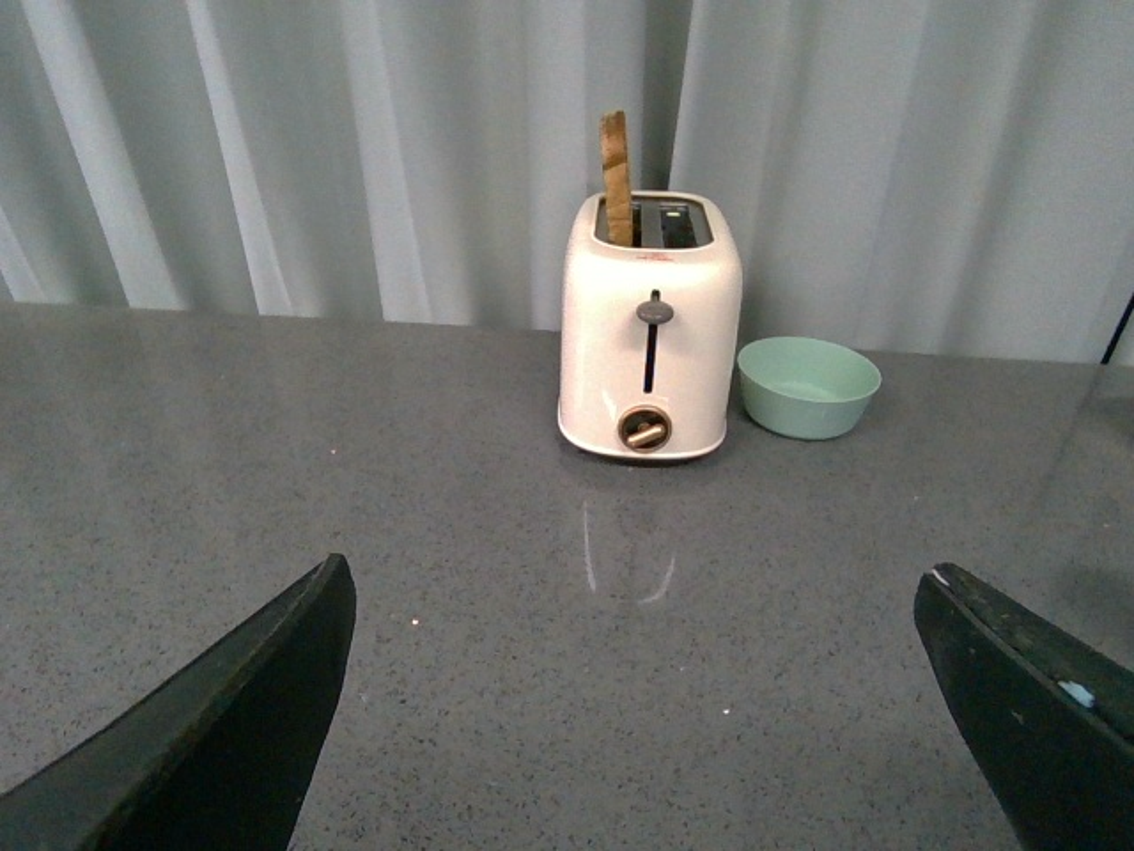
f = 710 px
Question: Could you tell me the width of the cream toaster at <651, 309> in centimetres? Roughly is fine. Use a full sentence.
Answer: From the image, the width of the cream toaster at <651, 309> is estimated at 12 cm.

